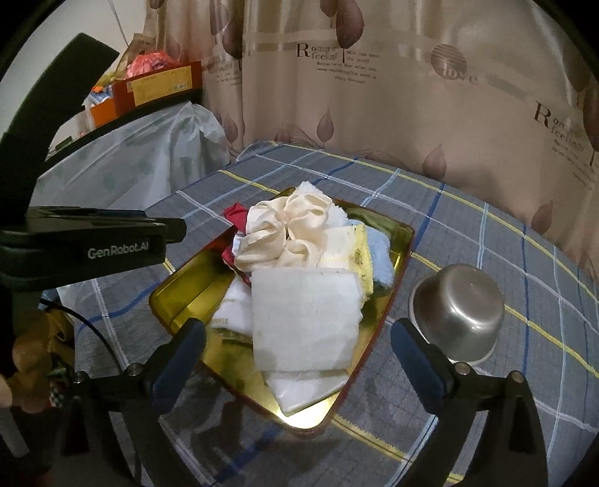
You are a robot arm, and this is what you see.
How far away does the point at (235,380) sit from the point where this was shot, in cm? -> 17.1
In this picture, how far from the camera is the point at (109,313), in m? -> 0.204
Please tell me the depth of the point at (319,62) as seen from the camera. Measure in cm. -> 40.6
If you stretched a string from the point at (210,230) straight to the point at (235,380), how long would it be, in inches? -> 8.6
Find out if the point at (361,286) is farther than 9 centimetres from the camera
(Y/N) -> Y.
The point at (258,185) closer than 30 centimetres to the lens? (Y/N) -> N.
